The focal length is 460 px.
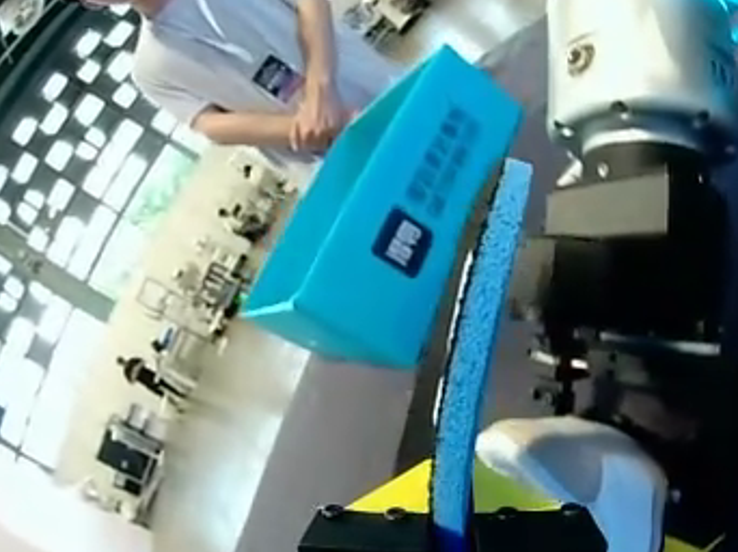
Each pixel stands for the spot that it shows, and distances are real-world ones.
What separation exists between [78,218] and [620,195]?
336.93 inches

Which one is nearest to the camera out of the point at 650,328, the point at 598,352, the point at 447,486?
the point at 447,486

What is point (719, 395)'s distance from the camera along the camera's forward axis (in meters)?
0.179

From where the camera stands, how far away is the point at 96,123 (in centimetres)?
695.4

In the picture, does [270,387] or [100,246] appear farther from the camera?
[100,246]

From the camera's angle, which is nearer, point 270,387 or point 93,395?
point 270,387

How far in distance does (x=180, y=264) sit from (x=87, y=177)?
2.404 m

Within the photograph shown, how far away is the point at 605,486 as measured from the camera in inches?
5.18

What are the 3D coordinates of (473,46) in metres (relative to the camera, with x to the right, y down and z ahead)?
(0.933, -2.251, 3.965)

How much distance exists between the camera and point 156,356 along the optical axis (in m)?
7.311

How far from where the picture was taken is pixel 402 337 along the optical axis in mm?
444

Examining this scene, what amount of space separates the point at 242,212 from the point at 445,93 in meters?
8.156

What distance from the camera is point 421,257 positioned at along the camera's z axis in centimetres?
46.0

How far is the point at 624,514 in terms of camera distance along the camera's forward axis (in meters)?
0.128

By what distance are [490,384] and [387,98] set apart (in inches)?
18.43

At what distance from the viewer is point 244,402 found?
458.4cm

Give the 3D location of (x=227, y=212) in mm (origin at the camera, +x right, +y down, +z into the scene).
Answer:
(-2620, -1155, 8068)

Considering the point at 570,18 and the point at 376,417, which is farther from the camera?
the point at 376,417

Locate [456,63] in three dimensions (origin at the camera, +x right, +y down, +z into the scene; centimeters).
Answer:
(9.8, -26.1, 50.8)

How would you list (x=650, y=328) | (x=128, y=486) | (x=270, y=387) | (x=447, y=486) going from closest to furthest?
(x=447, y=486), (x=650, y=328), (x=270, y=387), (x=128, y=486)

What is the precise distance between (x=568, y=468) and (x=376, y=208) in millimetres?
343

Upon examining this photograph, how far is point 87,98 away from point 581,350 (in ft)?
30.342

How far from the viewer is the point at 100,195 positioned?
700.3 cm
